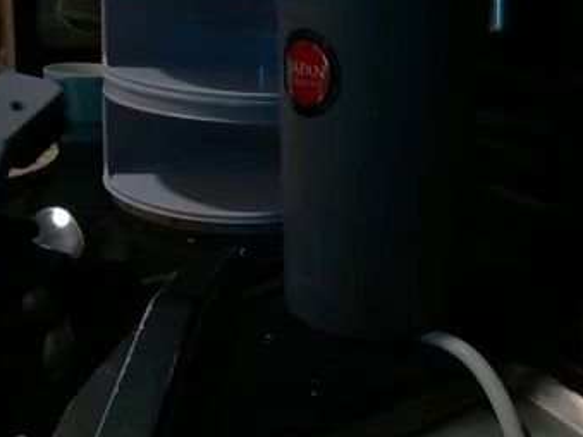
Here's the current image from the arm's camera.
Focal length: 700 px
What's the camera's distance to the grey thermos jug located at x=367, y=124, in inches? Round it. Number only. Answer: 15
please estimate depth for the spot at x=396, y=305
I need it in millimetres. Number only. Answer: 407
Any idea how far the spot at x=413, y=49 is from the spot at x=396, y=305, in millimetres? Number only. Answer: 148
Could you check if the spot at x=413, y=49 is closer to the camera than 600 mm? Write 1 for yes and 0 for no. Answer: 1
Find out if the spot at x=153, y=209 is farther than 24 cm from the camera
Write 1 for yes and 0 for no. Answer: 1
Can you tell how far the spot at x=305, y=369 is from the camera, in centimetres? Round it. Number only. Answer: 40
